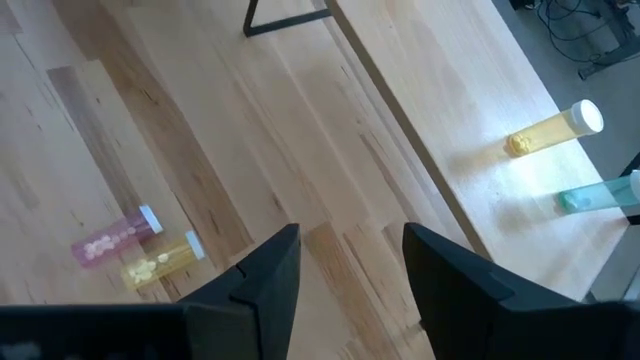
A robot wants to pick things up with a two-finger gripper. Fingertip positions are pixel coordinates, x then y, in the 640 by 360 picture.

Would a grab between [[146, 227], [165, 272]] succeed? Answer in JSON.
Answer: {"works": false, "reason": "finger_hits_object"}

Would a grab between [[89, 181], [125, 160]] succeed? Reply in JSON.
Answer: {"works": false, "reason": "misses"}

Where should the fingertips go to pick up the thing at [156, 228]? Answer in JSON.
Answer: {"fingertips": [[123, 233], [167, 212]]}

